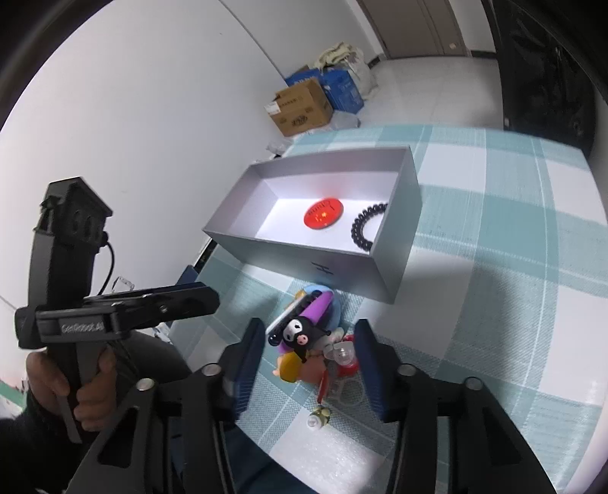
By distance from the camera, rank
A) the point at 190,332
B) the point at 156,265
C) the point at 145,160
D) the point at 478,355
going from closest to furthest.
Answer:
the point at 478,355 → the point at 190,332 → the point at 145,160 → the point at 156,265

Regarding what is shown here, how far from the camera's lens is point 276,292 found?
21.4cm

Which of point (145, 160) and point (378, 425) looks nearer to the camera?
point (378, 425)

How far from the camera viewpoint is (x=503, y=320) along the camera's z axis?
109 mm

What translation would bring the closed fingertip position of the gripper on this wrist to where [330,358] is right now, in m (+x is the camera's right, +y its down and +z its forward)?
(0.012, 0.026, 0.015)

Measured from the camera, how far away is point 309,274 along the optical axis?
0.590ft

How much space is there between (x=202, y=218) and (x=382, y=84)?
1545 millimetres

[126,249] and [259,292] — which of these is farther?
[126,249]

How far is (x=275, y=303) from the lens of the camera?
0.21 metres

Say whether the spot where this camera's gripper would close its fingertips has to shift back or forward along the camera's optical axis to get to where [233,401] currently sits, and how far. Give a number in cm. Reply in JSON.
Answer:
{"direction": "back", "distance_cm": 6.3}

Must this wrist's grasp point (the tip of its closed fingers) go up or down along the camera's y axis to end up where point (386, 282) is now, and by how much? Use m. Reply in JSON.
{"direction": "up", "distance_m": 0.025}

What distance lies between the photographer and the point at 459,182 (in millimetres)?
177

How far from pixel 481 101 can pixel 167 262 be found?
1.79 metres

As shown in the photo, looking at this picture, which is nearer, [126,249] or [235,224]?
[235,224]

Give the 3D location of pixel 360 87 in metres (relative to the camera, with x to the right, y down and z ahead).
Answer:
(0.308, -1.087, 1.130)

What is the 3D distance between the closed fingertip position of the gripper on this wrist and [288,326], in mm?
13

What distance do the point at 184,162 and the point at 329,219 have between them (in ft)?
3.08

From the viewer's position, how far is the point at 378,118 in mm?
1055

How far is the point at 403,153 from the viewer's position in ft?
0.49

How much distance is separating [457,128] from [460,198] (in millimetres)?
127

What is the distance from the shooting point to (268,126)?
1086 millimetres

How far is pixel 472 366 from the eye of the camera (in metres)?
0.11

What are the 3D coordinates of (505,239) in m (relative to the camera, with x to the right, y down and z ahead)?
(0.148, -0.018, 0.131)

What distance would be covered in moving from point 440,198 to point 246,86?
1.19 meters

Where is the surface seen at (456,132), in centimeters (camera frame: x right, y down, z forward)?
(17.5, -15.6, 20.8)

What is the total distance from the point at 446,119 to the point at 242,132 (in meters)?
1.00

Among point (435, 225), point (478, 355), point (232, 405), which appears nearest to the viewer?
point (232, 405)
